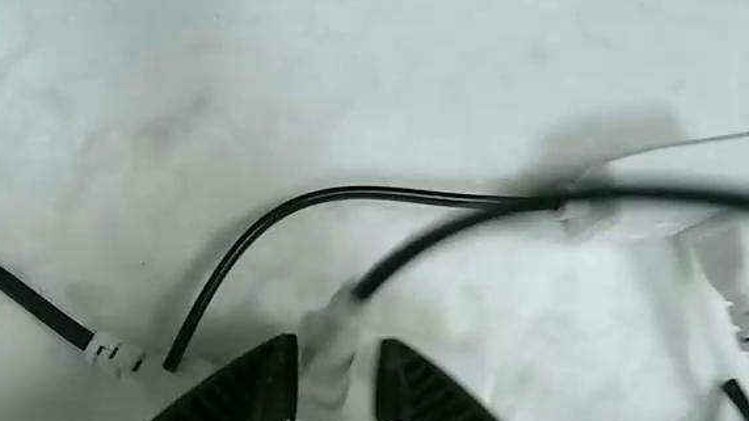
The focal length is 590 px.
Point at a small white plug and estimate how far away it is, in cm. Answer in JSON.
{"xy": [331, 331], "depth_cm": 16.8}
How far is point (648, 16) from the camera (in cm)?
20.8
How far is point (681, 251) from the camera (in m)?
0.186
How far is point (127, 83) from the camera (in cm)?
17.9
